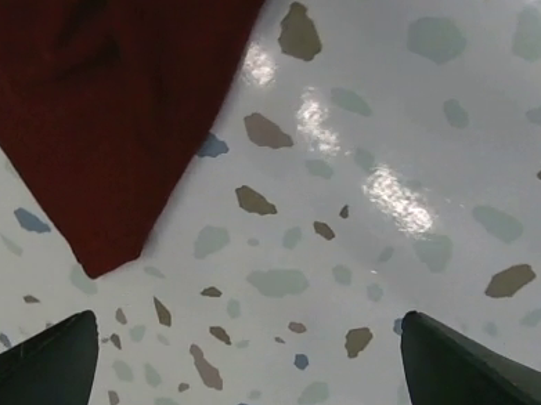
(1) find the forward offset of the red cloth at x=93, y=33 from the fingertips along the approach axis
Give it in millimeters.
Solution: 117 mm
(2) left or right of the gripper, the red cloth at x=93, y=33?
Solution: Left
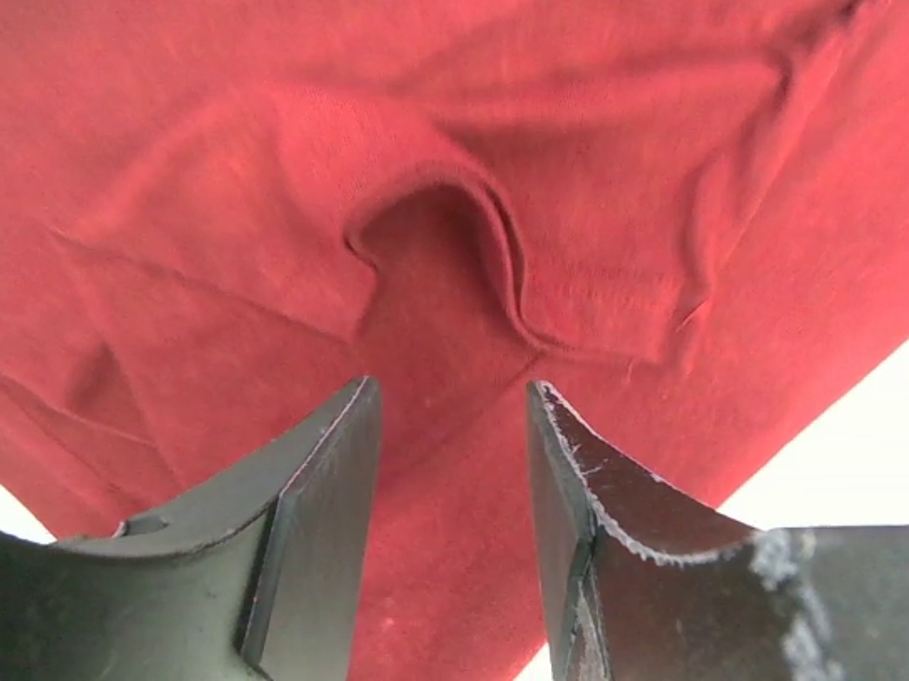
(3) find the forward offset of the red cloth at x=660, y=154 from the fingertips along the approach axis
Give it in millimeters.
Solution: 73 mm
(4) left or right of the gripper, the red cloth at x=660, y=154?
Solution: Right
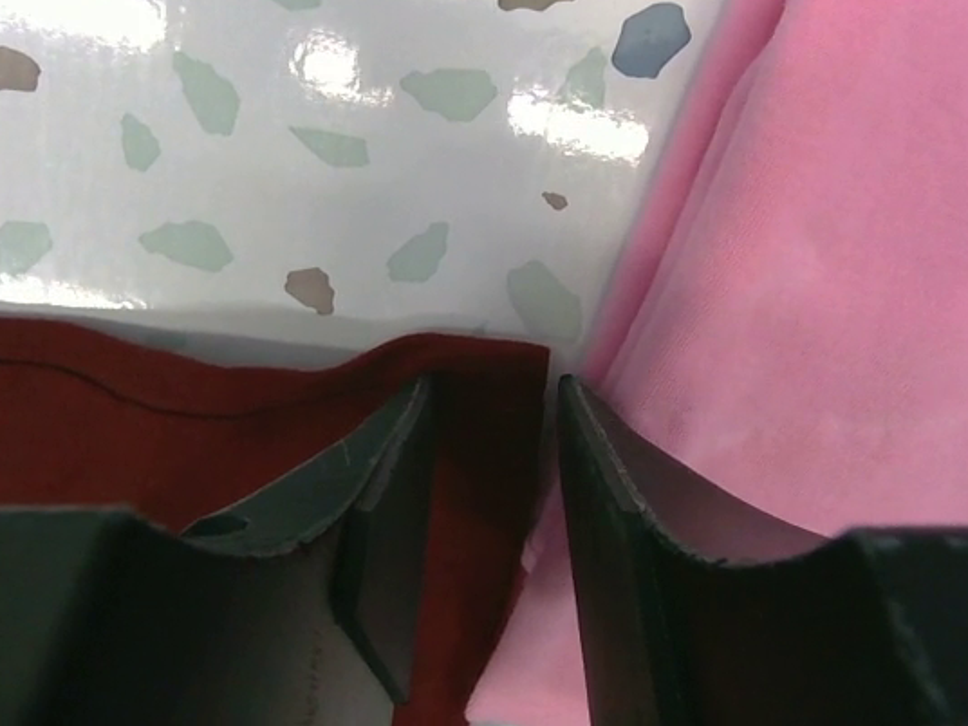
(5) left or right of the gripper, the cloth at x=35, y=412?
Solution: Left
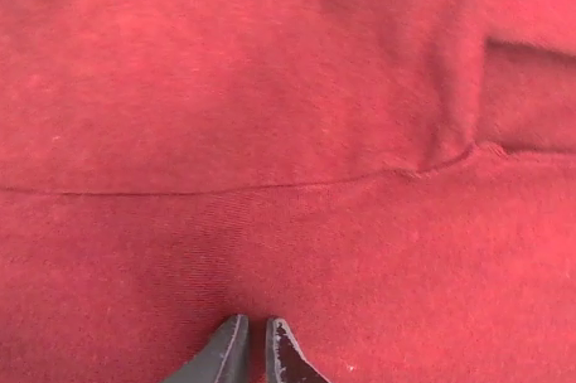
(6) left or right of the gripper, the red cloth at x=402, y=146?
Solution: Right
